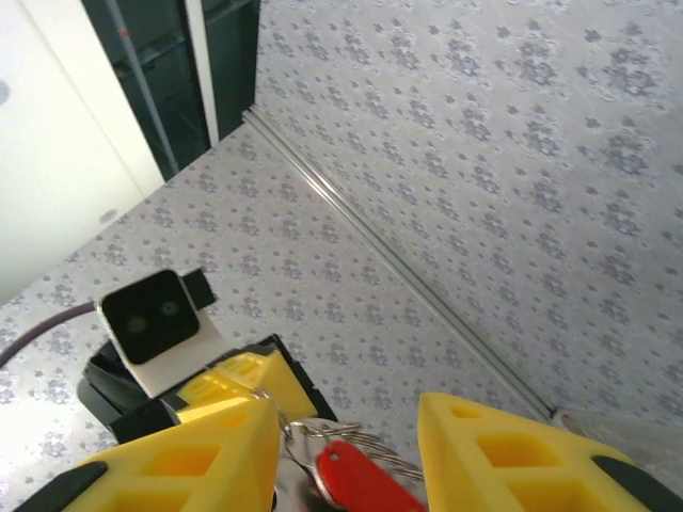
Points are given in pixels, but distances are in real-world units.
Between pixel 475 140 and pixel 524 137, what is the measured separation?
7.1 cm

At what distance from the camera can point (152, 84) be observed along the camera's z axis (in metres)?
2.619

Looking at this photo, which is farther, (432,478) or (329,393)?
(329,393)

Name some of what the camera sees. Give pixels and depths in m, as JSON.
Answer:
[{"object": "red key", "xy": [359, 476], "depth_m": 0.136}]

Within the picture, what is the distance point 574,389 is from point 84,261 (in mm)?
987

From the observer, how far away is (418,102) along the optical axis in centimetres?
57.6

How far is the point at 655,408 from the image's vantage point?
670 millimetres

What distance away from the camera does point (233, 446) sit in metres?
0.069

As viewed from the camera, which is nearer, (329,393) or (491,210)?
(491,210)

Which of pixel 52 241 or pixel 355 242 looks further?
pixel 52 241

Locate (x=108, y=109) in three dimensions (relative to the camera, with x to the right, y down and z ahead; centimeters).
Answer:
(-124.5, -78.2, 219.2)

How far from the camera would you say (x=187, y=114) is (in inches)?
124.74

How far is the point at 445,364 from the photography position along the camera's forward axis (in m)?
0.918

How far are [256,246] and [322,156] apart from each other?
0.237 m

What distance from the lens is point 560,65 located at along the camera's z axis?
0.406m

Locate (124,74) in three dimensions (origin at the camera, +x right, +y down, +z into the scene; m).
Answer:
(-1.222, -1.020, 2.307)

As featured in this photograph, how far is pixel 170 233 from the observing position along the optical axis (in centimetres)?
85.3

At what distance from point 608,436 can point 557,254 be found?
389mm
